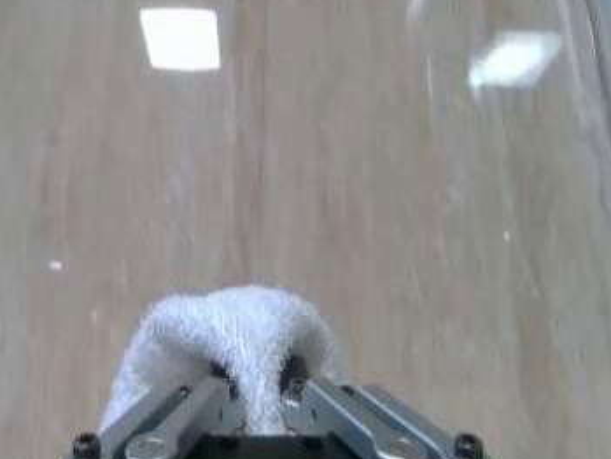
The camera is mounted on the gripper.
Work out how far the surface at (566,367) is from the camera's viewpoint.
Answer:
38.7 centimetres.
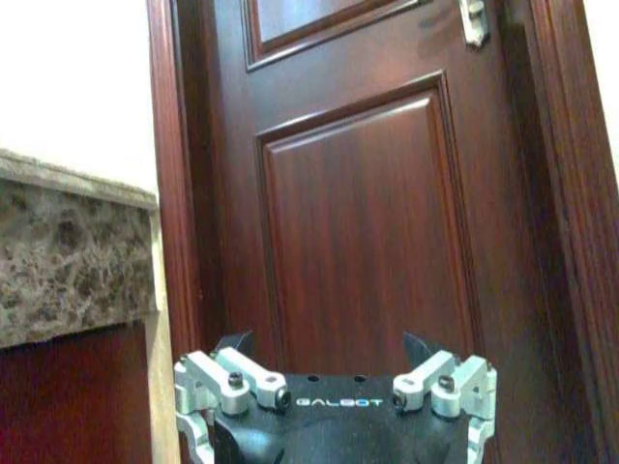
Work out how far the surface at (47,154) is from the camera's viewpoint.
Answer:
49.9 centimetres.
